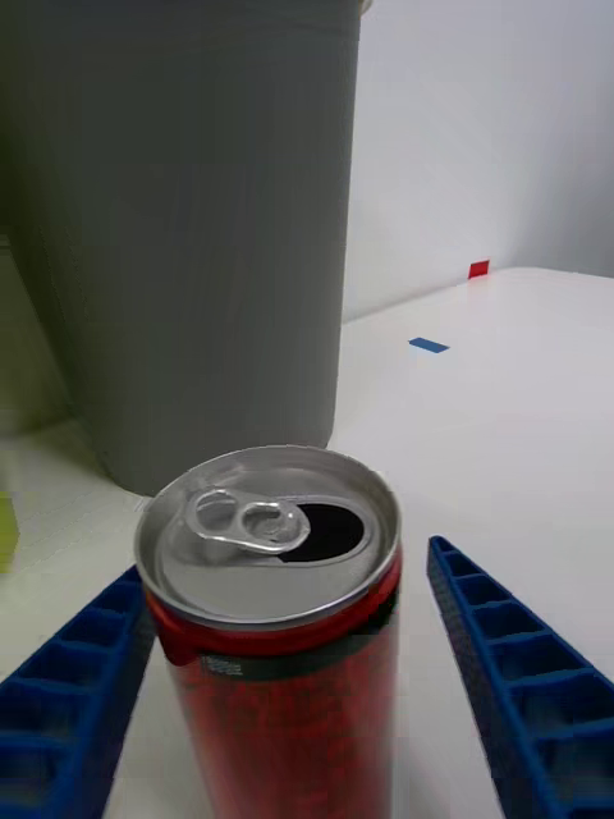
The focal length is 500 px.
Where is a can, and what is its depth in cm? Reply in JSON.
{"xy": [274, 609], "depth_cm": 8.4}
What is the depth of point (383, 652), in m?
0.098
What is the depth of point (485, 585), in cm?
11.7
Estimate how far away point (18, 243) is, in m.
0.232
